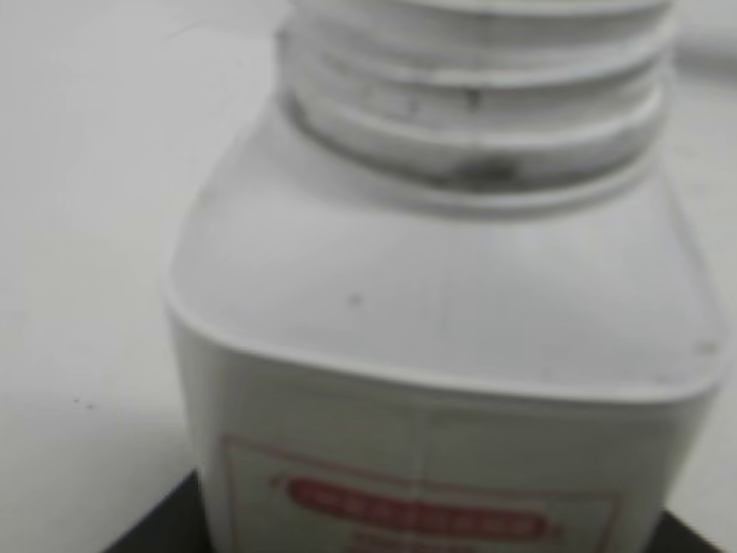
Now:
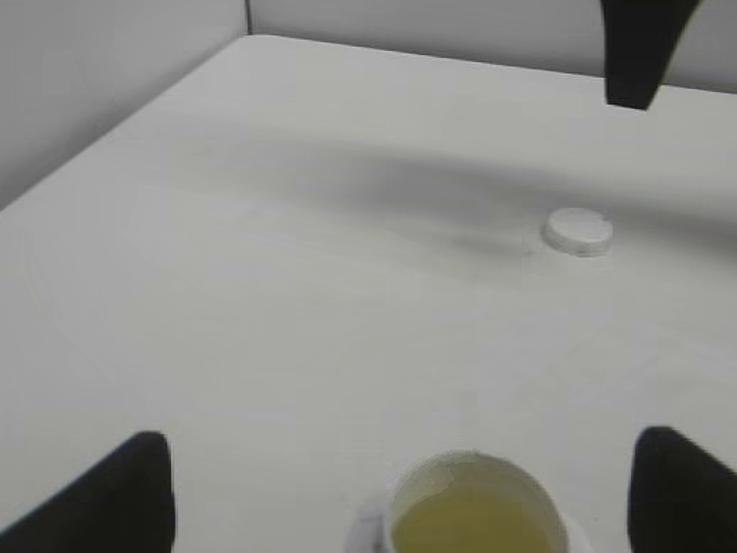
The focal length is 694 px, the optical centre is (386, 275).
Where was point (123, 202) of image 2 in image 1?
[8, 20]
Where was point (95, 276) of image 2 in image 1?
out of view
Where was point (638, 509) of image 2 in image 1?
on the gripper
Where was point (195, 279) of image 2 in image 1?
[91, 87]
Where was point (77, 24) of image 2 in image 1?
out of view
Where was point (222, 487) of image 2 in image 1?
[106, 283]
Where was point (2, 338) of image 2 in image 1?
out of view
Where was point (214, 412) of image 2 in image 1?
[101, 209]
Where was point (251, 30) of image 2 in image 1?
out of view
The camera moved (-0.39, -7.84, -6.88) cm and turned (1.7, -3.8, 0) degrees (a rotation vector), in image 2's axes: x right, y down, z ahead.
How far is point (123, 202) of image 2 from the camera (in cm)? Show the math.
Match in image 1: (8, 20)
Lens distortion: small
With the camera's turn undone = (8, 20) rotated by (-1.7, 3.8, 0) degrees = (69, 51)
Shift in y = 51 - 202 = -151 px
Pixels from centre = 51 - 275 = -224 px
Depth = (focal length × move down - pixels from centre × move ahead) / shift = (694 × (-7.84) - (-224) × (-6.88)) / (-151) = (-5440.96 - 1541.12) / (-151) = -6982.08 / (-151) = 46.2 cm
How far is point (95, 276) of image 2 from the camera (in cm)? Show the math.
Match in image 1: out of view, so can't triangulate
Depth by eye ≈ 40.2 cm
